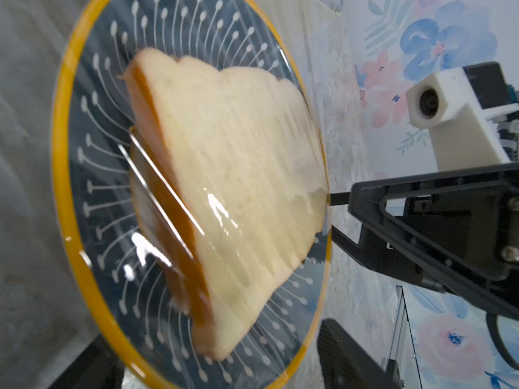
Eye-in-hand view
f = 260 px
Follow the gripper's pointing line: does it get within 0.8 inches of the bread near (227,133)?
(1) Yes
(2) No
2

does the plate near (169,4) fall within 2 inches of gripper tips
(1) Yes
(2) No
2

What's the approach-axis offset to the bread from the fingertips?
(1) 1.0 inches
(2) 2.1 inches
2

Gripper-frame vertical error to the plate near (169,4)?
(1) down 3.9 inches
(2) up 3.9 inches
2

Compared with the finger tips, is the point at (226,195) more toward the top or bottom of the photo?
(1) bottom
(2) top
2

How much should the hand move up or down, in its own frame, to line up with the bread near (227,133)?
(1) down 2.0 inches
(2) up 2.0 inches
2

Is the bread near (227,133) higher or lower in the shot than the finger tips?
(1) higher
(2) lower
1

